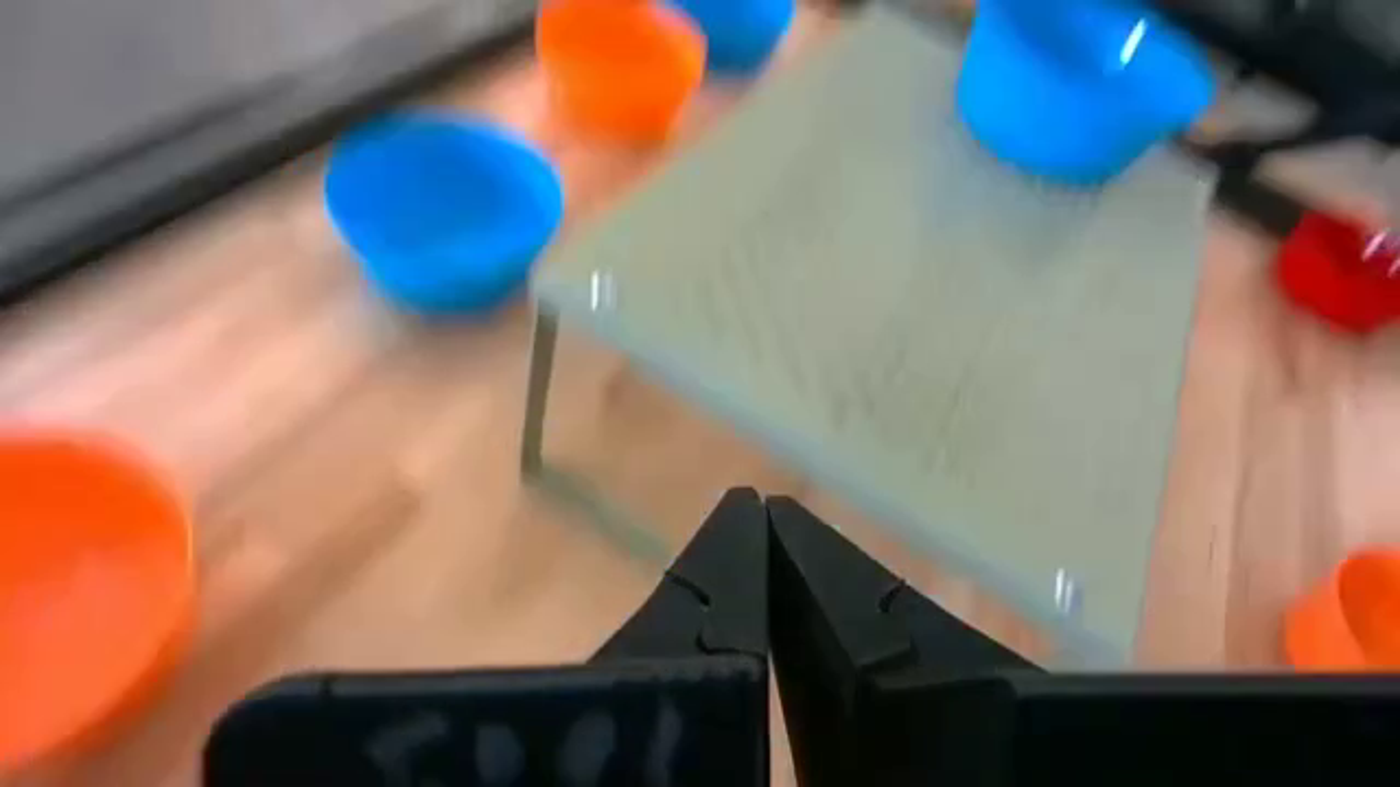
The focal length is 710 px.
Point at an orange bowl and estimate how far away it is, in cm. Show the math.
Pixel: (95, 523)
Edges: (97, 438), (97, 731)
Size in pixels = 731 - 438 = 293 px
Real size: about 10.5 cm
Depth = focal length * real size / size in pixels = 710 * 10.5 / 293 = 25.4 cm
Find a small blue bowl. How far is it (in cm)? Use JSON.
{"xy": [445, 195], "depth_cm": 38.7}
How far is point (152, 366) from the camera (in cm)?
31.6
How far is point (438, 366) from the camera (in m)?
0.337
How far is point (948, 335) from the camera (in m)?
0.232
